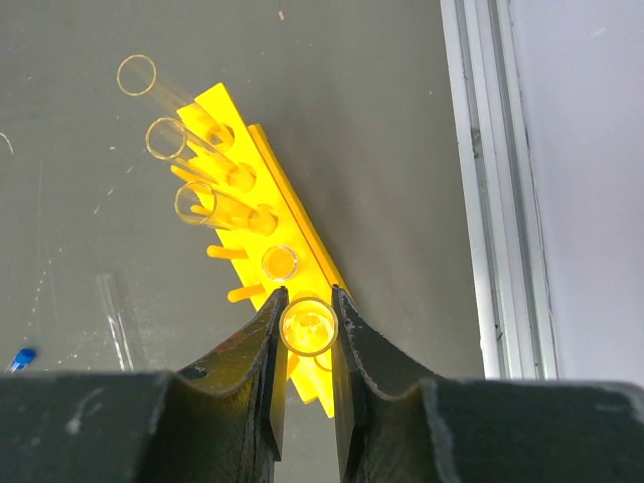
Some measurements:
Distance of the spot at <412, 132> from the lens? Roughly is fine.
34 centimeters
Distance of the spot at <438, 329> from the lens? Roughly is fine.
33 centimeters
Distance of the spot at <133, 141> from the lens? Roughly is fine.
37 centimeters
